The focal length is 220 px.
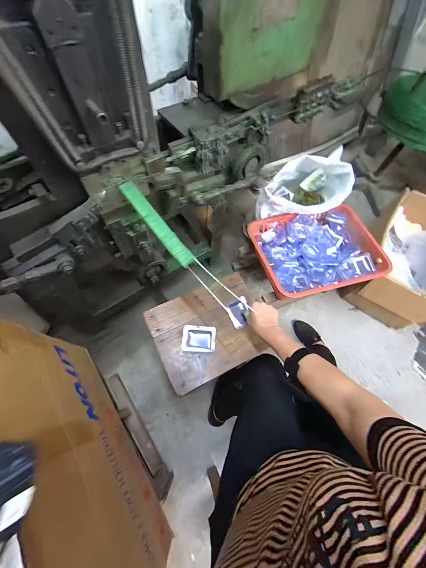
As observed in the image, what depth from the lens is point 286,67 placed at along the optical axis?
596mm

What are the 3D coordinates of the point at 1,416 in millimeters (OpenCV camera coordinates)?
(-328, 205, 346)

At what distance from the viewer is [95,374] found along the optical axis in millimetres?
729

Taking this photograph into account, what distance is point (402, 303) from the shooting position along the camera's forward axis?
0.978 m

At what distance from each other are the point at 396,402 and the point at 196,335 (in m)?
1.086

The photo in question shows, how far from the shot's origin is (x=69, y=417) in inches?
17.73

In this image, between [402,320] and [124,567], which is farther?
[402,320]

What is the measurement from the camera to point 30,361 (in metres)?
0.451

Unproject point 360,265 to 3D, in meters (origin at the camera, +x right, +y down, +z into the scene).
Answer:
(0.622, -0.078, 0.946)

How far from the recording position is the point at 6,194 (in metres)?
0.564

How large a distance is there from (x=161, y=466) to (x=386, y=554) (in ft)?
2.886

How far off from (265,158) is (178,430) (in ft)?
5.457

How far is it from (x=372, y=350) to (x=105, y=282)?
1.347 metres

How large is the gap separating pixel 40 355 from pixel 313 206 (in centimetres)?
126.0

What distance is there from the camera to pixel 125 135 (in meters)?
0.463

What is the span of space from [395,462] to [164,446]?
875mm

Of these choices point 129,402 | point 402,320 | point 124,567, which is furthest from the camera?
point 402,320

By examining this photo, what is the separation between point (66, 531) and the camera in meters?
0.299

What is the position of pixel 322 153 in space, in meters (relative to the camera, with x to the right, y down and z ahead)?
(0.636, -0.759, 1.300)

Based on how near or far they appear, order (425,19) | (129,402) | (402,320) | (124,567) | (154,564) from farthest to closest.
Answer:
(425,19), (402,320), (129,402), (154,564), (124,567)

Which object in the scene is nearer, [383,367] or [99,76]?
[99,76]

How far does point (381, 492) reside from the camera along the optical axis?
21.7 cm

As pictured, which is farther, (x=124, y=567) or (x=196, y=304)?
(x=196, y=304)
